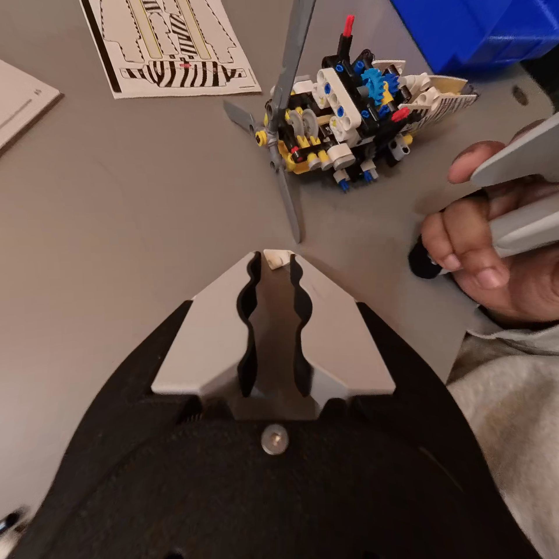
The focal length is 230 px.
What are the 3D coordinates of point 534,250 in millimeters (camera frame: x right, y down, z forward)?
(167, -19, 154)

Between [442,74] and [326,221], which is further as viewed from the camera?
[442,74]

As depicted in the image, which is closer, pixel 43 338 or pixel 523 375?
pixel 43 338

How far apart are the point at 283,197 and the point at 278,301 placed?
0.226 ft

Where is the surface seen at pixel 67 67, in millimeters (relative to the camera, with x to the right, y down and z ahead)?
(-132, -132, 146)

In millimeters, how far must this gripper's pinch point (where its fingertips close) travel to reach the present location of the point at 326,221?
55

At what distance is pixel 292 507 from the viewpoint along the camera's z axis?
0.135 ft

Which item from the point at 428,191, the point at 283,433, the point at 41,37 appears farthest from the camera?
the point at 428,191

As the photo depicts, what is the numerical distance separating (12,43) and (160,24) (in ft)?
0.31

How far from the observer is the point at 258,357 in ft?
0.46

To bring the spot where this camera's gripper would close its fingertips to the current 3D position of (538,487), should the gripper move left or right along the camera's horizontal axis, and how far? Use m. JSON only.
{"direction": "right", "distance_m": 0.143}

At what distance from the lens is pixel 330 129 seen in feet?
0.49

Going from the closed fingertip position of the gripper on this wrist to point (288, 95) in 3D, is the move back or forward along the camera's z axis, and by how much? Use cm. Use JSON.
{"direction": "back", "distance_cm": 4.2}

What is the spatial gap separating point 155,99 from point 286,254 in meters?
0.14

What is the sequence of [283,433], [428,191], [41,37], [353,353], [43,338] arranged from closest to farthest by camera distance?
[283,433] < [353,353] < [43,338] < [41,37] < [428,191]

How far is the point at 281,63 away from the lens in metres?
0.21

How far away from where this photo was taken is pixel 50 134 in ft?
0.44

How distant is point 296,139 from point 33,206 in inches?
5.84

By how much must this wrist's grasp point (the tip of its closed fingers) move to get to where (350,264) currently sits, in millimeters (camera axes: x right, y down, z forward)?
(54, 3, 26)

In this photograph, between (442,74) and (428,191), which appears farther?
(442,74)

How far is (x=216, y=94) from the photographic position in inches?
6.93

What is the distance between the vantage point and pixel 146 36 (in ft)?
0.56

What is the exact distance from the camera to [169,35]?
176mm

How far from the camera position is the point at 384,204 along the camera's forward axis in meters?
0.20

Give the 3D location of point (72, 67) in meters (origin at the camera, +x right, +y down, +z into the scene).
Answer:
(-0.130, -0.133, 0.147)

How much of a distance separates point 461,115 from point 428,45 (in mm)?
88

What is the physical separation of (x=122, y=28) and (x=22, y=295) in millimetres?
191
